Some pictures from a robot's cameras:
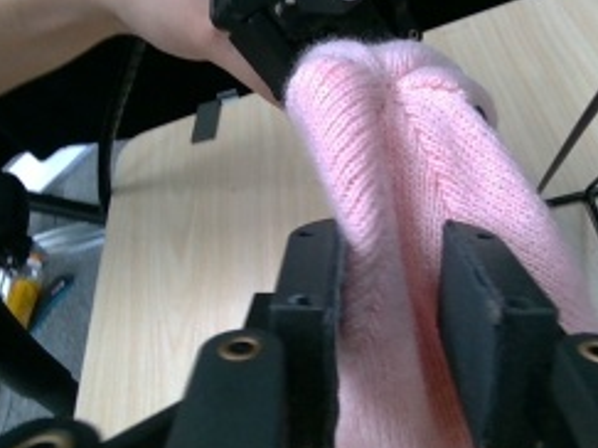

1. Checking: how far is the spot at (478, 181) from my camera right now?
124 mm.
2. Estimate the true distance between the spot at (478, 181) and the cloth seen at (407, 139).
Best guess: 20 mm.
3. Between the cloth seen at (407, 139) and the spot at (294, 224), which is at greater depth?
It's the spot at (294, 224).
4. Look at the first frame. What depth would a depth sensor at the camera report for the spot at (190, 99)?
The camera is 1283 mm from the spot at (190, 99).
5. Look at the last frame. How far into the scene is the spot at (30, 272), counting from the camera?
Roughly 1417 mm from the viewpoint.
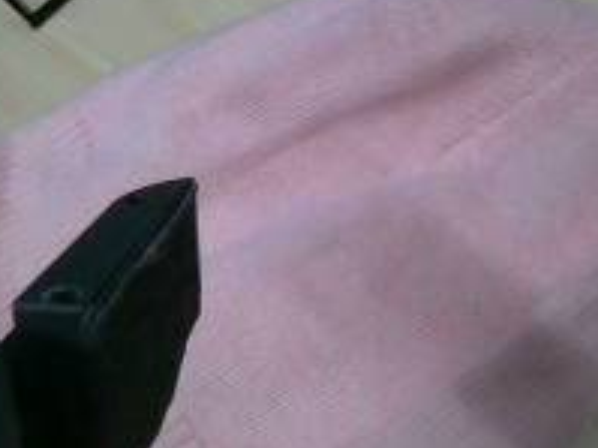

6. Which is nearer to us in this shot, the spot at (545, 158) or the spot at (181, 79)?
The spot at (545, 158) is nearer.
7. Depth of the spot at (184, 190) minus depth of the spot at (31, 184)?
Approximately -125 mm.
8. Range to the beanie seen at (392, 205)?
Maybe 174 mm.
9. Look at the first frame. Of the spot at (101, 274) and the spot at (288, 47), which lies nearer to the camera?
The spot at (288, 47), it seems.
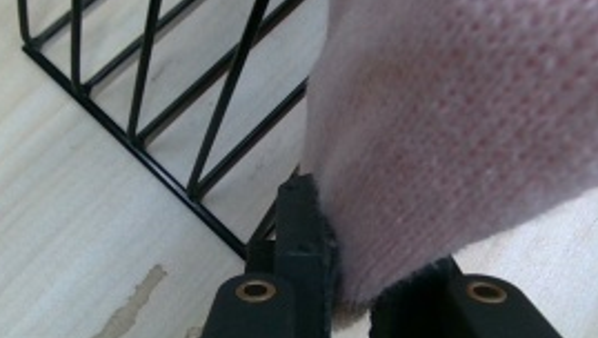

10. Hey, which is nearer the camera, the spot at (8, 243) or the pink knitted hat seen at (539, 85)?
the pink knitted hat seen at (539, 85)
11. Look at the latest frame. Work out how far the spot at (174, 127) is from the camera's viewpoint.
It's roughly 202 mm from the lens.
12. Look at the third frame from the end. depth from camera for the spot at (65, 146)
I'd estimate 1403 mm.
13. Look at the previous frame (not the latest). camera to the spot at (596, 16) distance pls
167 mm.
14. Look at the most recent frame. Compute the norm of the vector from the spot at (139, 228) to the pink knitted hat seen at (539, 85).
Close to 166 mm.
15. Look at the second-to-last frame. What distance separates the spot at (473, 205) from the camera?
Approximately 167 mm.
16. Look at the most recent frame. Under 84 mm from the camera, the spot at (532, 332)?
Yep
